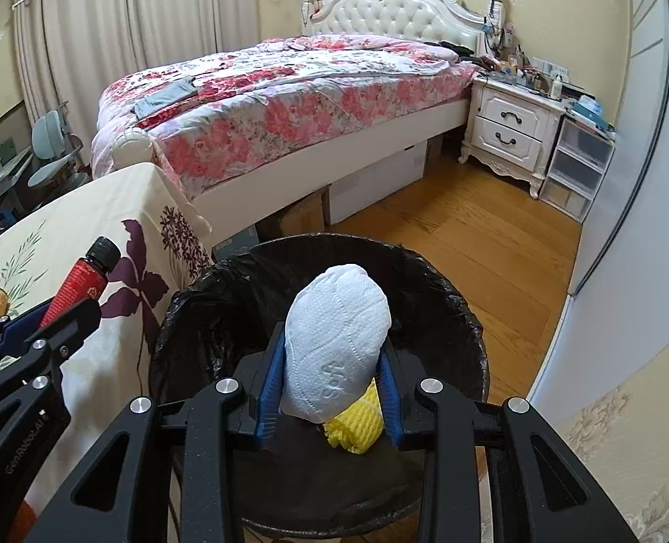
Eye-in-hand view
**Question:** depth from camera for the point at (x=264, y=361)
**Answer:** 89 millimetres

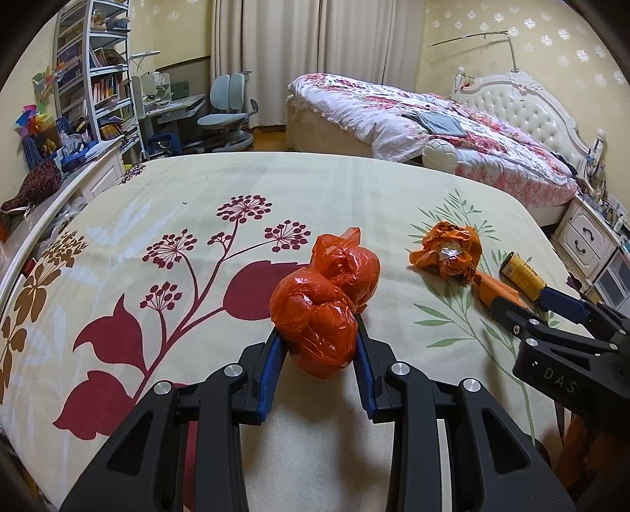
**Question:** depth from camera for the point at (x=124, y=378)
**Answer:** 106 millimetres

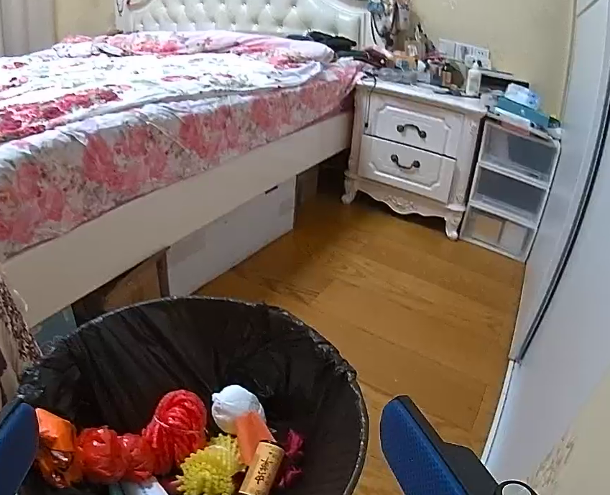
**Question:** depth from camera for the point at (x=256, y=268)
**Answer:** 1469 millimetres

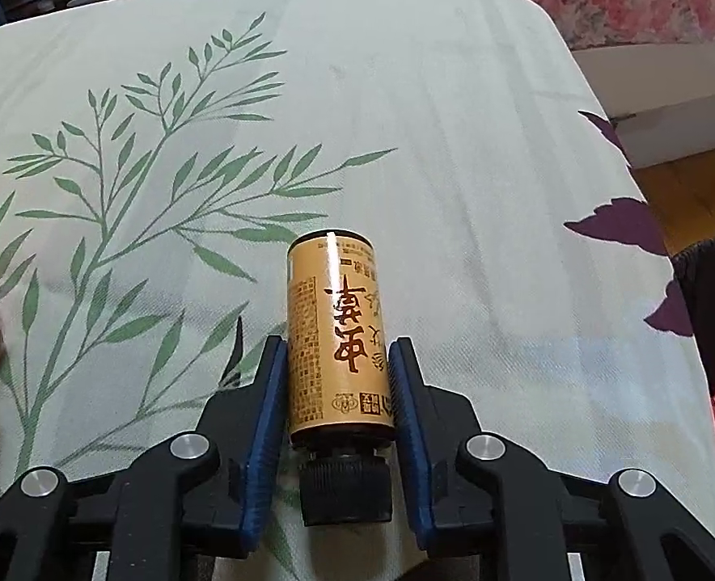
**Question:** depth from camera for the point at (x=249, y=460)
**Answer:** 79 millimetres

